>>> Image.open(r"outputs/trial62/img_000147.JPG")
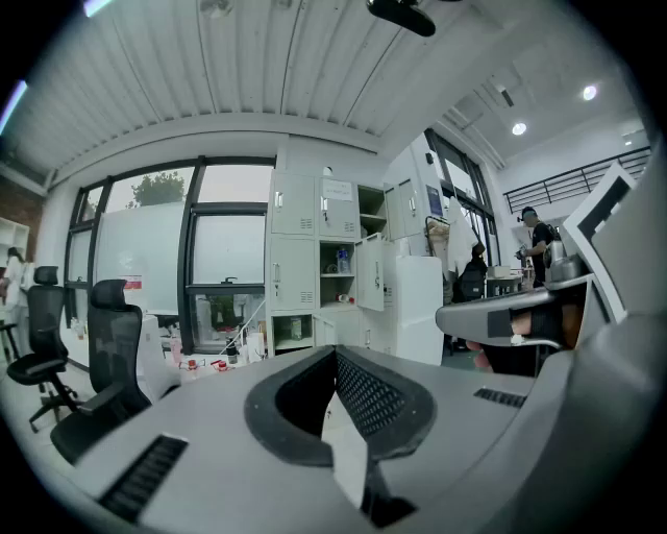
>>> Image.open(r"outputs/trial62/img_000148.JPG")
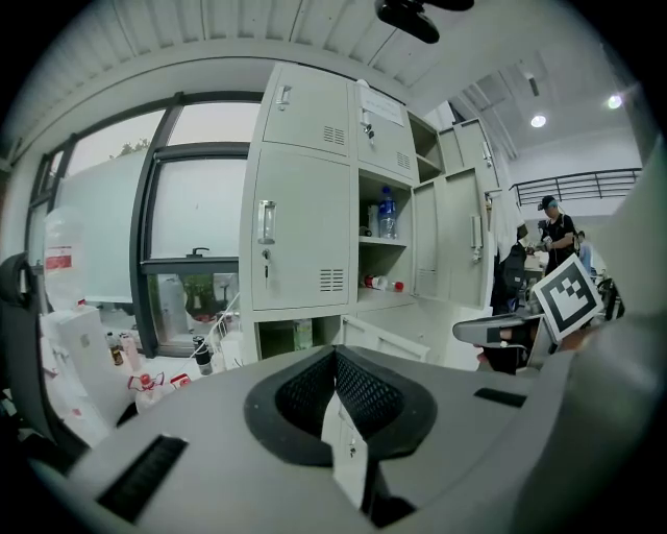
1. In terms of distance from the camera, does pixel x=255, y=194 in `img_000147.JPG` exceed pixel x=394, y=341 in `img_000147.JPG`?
yes
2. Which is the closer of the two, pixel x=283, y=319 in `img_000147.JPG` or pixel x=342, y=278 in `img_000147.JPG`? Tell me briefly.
It looks like pixel x=283, y=319 in `img_000147.JPG` is nearer.
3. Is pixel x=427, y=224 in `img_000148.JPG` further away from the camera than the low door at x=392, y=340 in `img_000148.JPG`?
yes
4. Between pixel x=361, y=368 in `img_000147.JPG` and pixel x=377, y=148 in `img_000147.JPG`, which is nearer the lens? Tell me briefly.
The nearer one is pixel x=361, y=368 in `img_000147.JPG`.
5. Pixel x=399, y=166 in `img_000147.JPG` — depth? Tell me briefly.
Pixel x=399, y=166 in `img_000147.JPG` sits about 1.87 m away.
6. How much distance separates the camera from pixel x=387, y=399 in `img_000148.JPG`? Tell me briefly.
0.06 m or so.
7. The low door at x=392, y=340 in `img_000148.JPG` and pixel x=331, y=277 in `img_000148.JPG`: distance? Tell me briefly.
Just about 0.22 m.
